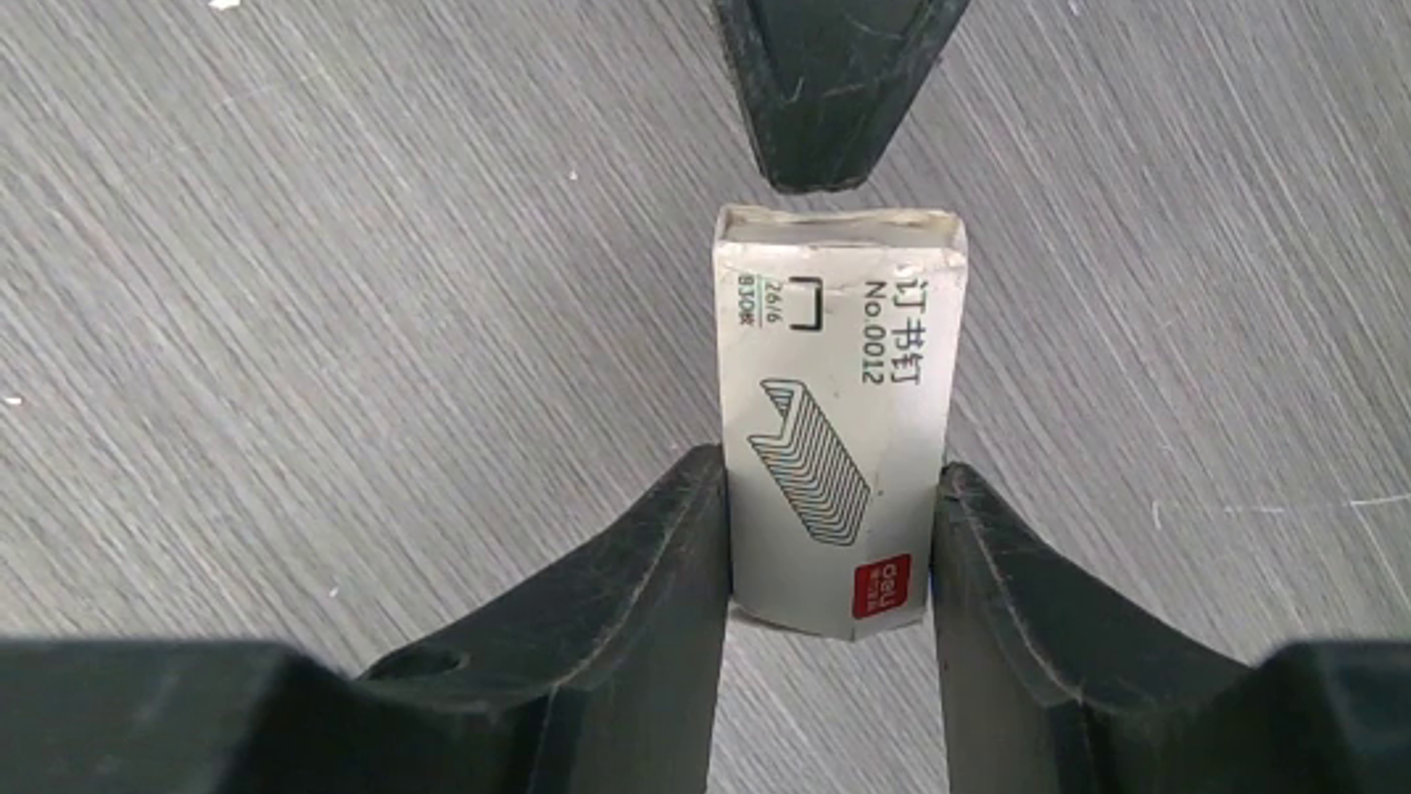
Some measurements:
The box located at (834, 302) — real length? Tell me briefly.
5.6 cm end to end.

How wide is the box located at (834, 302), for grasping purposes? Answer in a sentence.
I'd say 2.8 cm.

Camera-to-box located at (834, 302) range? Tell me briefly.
12.2 cm, roughly.

